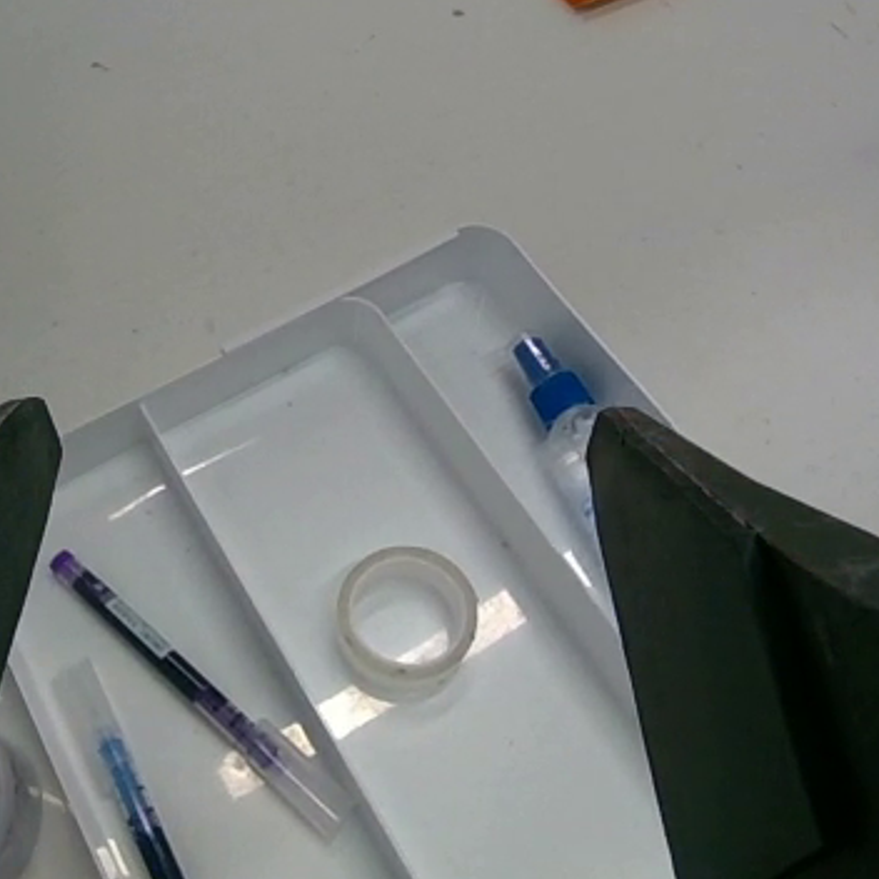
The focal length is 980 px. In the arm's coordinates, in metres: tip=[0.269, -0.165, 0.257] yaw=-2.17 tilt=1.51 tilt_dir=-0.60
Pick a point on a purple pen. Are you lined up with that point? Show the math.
Purple pen: pixel (275, 757)
Going straight down, the gripper lands at: (291, 761)
Gap right in the picture ≈ -0.006 m
Gap up in the picture ≈ 0.001 m
Picture right, in the arm's axes = (cos(yaw), sin(yaw)) = (cos(-2.17), sin(-2.17)) = (-0.564, -0.826)
Picture up, in the arm's axes = (-sin(yaw), cos(yaw)) = (0.826, -0.564)
Move = gap right × picture right + gap up × picture up = -0.006 × (-0.564, -0.826) + 0.001 × (0.826, -0.564) = (0.004, 0.004) m
Goal = tip + move = (0.269, -0.165) + (0.004, 0.004) = (0.273, -0.161) m
Length of the move = √(0.004² + 0.004²) = 0.006 m
Lined up (within 0.02 m)? 0.006 < 0.02, so yes
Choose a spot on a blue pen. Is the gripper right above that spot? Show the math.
Blue pen: pixel (98, 725)
Going straight down, the gripper lands at: (291, 761)
Gap right in the picture ≈ -0.069 m
Gap up in the picture ≈ 0.010 m
Picture right, in the arm's axes = (cos(yaw), sin(yaw)) = (cos(-2.17), sin(-2.17)) = (-0.564, -0.826)
Picture up, in the arm's axes = (-sin(yaw), cos(yaw)) = (0.826, -0.564)
Move = gap right × picture right + gap up × picture up = -0.069 × (-0.564, -0.826) + 0.010 × (0.826, -0.564) = (0.047, 0.051) m
Goal = tip + move = (0.269, -0.165) + (0.047, 0.051) = (0.316, -0.114) m
Length of the move = √(0.047² + 0.051²) = 0.069 m
Lined up (within 0.02 m)? 0.069 ≥ 0.02, so no
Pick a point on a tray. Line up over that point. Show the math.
Tray: pixel (368, 425)
Going straight down, the gripper lands at: (291, 761)
Gap right in the picture ≈ 0.027 m
Gap up in the picture ≈ 0.132 m
Picture right, in the arm's axes = (cos(yaw), sin(yaw)) = (cos(-2.17), sin(-2.17)) = (-0.564, -0.826)
Picture up, in the arm's axes = (-sin(yaw), cos(yaw)) = (0.826, -0.564)
Move = gap right × picture right + gap up × picture up = 0.027 × (-0.564, -0.826) + 0.132 × (0.826, -0.564) = (0.094, -0.097) m
Goal = tip + move = (0.269, -0.165) + (0.094, -0.097) = (0.363, -0.262) m
Length of the move = √(0.094² + (-0.097)²) = 0.135 m
Lined up before the move (within 0.02 m)? 0.135 ≥ 0.02, so no
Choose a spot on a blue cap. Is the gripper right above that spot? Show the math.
Blue cap: pixel (558, 388)
Going straight down, the gripper lands at: (291, 761)
Gap right in the picture ≈ 0.103 m
Gap up in the picture ≈ 0.140 m
Picture right, in the arm's axes = (cos(yaw), sin(yaw)) = (cos(-2.17), sin(-2.17)) = (-0.564, -0.826)
Picture up, in the arm's axes = (-sin(yaw), cos(yaw)) = (0.826, -0.564)
Move = gap right × picture right + gap up × picture up = 0.103 × (-0.564, -0.826) + 0.140 × (0.826, -0.564) = (0.058, -0.164) m
Goal = tip + move = (0.269, -0.165) + (0.058, -0.164) = (0.327, -0.329) m
Length of the move = √(0.058² + (-0.164)²) = 0.174 m
Lined up (within 0.02 m)? 0.174 ≥ 0.02, so no
